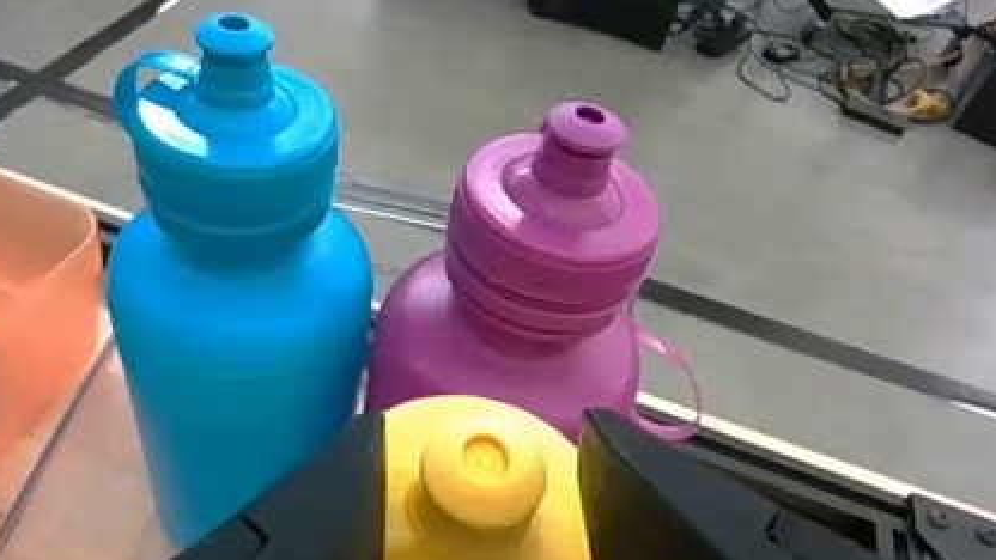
Q: Would the gripper still be short of the purple bottle at (537, 278) after advancing 38 millimeters in the direction it points?
A. No
B. Yes
A: B
Q: In gripper-forward terms, how far away is the blue bottle at (238, 307) from the tips?
A. 84 millimeters
B. 130 millimeters
C. 55 millimeters
A: A
Q: How close are the fingertips to the yellow bottle at (477, 556), distance-wise in millimeters?
A: 15 millimeters
Q: In the gripper's frame of reference, is the purple bottle at (537, 278) up or down from the jaws' axis, and how much in millimeters?
A: up by 5 millimeters
Q: Estimate how far the blue bottle at (238, 307) sits to the left or right of the gripper tips.
A. right by 56 millimeters
B. left by 56 millimeters
A: B
